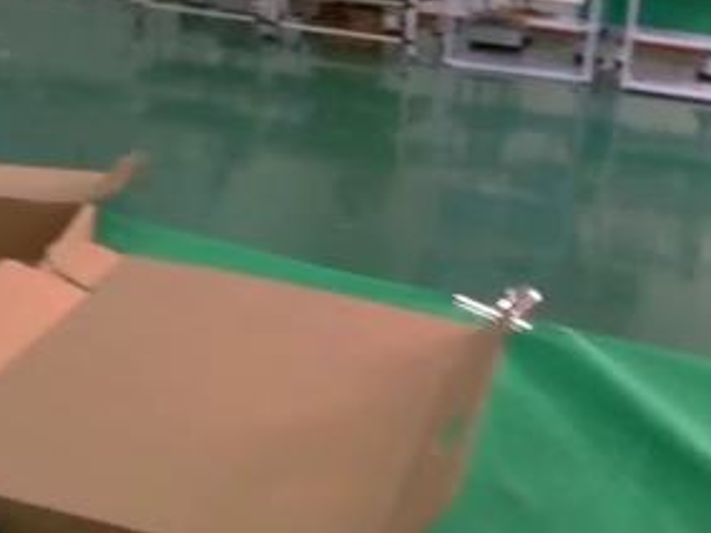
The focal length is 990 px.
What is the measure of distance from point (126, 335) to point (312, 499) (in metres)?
0.17

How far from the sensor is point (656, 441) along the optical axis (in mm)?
628

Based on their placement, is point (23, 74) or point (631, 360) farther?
point (23, 74)

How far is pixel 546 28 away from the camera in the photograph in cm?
554.7

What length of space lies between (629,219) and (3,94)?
8.347 feet

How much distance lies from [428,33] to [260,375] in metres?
5.54

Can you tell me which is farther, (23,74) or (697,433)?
(23,74)

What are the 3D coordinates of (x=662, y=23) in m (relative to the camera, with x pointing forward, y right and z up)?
(4.880, 1.584, 1.253)

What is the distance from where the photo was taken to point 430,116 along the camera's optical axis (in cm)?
429.0

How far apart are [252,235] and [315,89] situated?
1915 millimetres

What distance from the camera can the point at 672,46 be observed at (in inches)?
207.13

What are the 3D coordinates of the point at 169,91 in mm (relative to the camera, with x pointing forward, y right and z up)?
(4375, -808, 773)

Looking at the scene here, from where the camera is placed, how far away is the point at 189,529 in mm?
442

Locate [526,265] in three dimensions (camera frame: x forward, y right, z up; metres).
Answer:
(2.809, 0.493, 0.006)

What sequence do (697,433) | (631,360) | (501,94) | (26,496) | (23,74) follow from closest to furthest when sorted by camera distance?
(26,496)
(697,433)
(631,360)
(23,74)
(501,94)

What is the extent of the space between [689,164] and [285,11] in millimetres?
2990

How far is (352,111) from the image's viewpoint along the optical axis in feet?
14.06

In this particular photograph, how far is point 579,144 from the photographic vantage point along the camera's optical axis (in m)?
4.05

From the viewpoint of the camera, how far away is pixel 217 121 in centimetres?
395.2

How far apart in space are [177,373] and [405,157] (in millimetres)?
3192

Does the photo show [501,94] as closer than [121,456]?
No

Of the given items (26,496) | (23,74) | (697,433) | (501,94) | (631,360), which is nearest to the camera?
(26,496)

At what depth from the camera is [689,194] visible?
3.52 m
